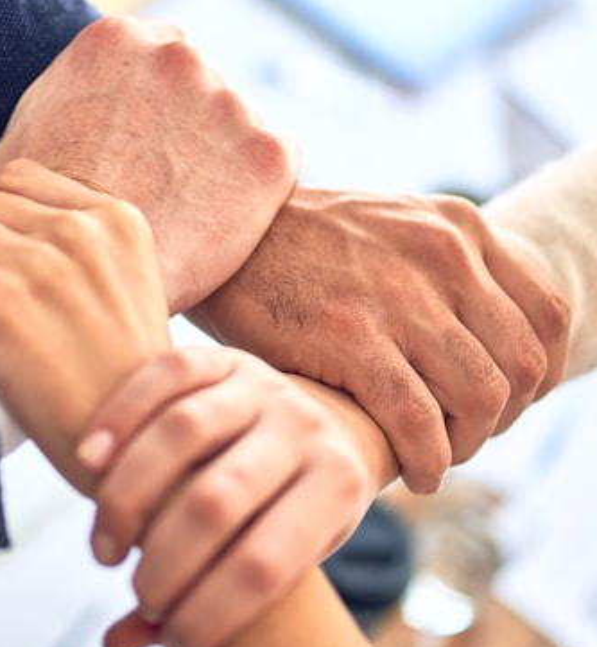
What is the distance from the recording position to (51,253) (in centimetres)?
62

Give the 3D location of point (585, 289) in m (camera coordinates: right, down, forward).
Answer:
(0.20, -0.02, 0.85)

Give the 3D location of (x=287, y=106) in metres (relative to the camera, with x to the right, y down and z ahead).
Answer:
(-0.01, -0.24, 1.34)

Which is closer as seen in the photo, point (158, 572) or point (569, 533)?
point (158, 572)

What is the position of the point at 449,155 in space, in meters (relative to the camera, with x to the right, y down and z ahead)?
(0.17, -0.19, 1.36)

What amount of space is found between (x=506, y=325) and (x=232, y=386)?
0.23 meters

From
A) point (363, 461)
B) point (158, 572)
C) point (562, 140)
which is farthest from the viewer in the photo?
point (562, 140)

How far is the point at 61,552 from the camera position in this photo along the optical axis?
1068 millimetres

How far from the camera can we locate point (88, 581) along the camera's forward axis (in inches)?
41.5

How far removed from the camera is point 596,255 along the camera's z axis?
2.84 ft

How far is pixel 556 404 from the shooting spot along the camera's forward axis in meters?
1.30

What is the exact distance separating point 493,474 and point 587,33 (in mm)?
625

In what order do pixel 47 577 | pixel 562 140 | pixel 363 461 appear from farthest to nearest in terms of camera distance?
pixel 562 140, pixel 47 577, pixel 363 461

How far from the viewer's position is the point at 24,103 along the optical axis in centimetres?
79

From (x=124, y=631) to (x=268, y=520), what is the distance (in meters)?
0.09

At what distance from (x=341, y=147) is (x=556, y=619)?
21.0 inches

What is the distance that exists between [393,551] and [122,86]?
505mm

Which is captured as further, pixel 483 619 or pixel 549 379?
pixel 483 619

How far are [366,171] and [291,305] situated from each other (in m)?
0.57

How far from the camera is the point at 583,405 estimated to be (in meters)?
1.31

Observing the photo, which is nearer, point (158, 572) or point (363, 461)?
point (158, 572)

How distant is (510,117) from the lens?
1.41 metres

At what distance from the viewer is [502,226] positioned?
0.87 m
